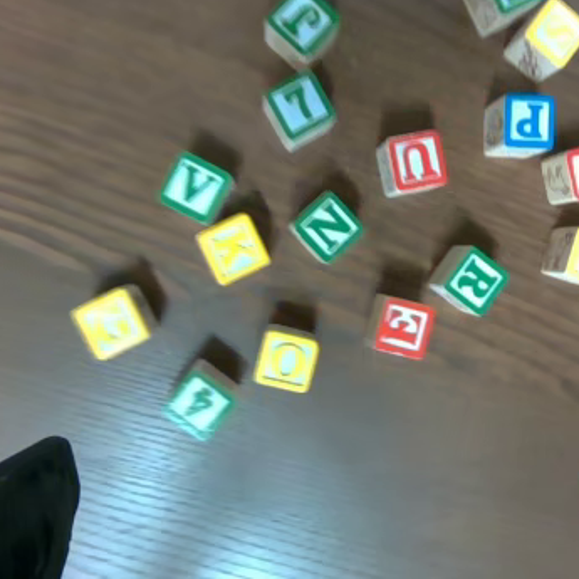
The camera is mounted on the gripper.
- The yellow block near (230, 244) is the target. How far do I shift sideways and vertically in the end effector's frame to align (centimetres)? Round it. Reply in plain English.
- The alignment correction needed for the yellow block near (230, 244) in the gripper's own frame is 5 cm left and 4 cm down.
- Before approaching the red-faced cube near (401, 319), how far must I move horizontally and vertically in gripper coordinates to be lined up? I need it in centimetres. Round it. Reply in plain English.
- Aligning the claw with the red-faced cube near (401, 319) in the end effector's frame takes 4 cm right and 8 cm down.
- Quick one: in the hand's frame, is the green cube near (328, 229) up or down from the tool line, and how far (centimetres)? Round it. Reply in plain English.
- The up/down offset of the green cube near (328, 229) from the tool axis, in the gripper's own frame, is 4 cm down.
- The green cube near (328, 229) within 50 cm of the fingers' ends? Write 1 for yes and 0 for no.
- 1
